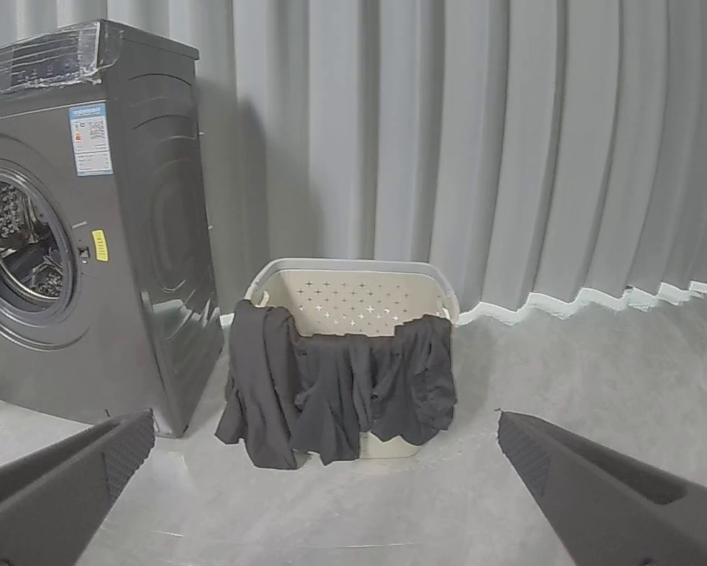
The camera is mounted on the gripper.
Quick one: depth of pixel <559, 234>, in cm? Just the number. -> 121.5
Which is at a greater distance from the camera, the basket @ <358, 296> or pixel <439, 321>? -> basket @ <358, 296>
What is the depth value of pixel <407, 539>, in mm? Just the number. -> 616
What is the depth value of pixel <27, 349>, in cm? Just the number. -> 64.8
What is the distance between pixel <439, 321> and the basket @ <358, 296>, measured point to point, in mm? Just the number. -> 293
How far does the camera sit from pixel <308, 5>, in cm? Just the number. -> 86.4
